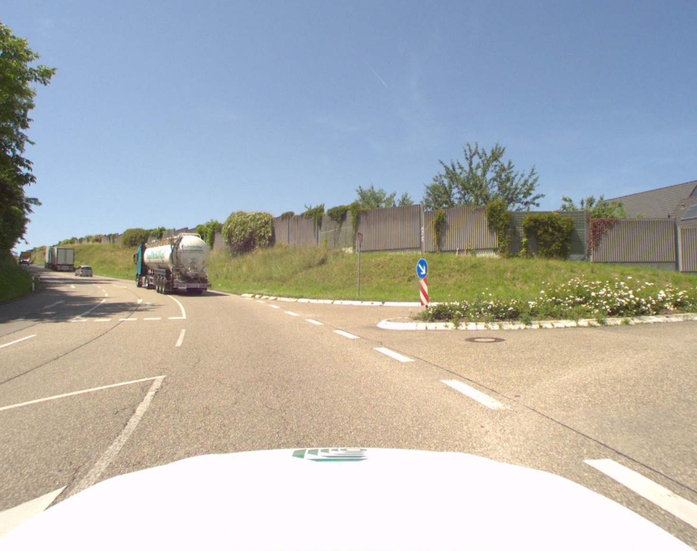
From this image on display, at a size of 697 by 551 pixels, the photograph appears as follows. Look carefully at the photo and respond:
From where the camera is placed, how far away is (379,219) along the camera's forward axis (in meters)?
32.4

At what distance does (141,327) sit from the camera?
12785mm

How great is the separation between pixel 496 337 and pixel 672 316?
622 cm

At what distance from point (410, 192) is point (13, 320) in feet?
115

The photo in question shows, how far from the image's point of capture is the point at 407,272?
89.5ft

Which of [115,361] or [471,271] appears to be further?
[471,271]

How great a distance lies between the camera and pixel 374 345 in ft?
31.2

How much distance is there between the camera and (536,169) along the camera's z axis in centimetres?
3242

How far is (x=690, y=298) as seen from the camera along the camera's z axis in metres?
13.9

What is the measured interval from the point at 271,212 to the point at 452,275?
23828 mm

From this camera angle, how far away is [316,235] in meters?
37.6

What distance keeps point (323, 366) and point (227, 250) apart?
143ft

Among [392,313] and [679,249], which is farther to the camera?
[679,249]

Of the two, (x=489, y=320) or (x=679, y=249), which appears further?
(x=679, y=249)

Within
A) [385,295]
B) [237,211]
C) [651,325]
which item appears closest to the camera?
[651,325]

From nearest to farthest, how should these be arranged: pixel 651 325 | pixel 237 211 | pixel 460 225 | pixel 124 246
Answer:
pixel 651 325 → pixel 460 225 → pixel 237 211 → pixel 124 246

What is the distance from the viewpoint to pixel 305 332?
457 inches

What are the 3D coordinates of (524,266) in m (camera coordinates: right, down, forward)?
(9.44, -0.48, 25.53)

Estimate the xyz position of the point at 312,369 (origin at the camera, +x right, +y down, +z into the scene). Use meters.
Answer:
(-0.59, 1.48, 7.36)

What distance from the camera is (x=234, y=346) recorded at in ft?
31.4

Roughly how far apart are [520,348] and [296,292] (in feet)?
54.7

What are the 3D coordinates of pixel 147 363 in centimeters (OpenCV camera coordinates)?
(-356, 152, 792)

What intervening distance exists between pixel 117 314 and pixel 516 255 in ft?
69.0
